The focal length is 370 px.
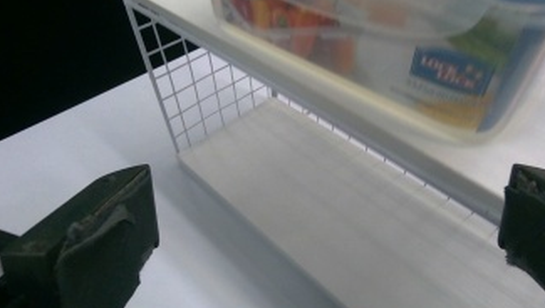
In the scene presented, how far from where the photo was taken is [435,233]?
328 millimetres

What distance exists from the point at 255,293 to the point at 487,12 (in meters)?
0.28

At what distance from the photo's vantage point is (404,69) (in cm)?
14.6

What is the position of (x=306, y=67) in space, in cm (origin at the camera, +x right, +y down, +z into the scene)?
(1.8, -4.5, 19.0)

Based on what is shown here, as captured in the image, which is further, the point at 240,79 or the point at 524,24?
the point at 240,79

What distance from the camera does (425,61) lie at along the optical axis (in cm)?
13.7

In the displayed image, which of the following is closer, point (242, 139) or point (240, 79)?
point (242, 139)

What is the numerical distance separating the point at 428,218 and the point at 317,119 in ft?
0.61

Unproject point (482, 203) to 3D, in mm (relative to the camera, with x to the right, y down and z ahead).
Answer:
(81, 19, 135)

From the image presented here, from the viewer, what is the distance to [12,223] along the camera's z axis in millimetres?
391

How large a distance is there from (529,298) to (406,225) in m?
0.11

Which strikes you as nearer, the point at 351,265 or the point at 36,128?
the point at 351,265

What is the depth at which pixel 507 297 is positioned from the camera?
0.28m

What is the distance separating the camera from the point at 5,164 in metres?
0.45

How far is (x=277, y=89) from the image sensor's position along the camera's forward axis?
206mm

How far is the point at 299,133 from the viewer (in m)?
0.44

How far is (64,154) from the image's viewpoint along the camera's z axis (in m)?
0.46

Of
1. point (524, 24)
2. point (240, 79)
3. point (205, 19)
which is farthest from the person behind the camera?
point (240, 79)

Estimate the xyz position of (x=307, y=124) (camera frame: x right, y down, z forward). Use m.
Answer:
(0.044, -0.036, 0.447)

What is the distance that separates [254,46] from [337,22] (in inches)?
2.68

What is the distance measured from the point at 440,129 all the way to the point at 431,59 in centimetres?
3.2

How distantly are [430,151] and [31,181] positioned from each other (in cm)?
44.4

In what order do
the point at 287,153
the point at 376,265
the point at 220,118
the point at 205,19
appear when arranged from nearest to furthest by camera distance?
the point at 205,19, the point at 376,265, the point at 287,153, the point at 220,118
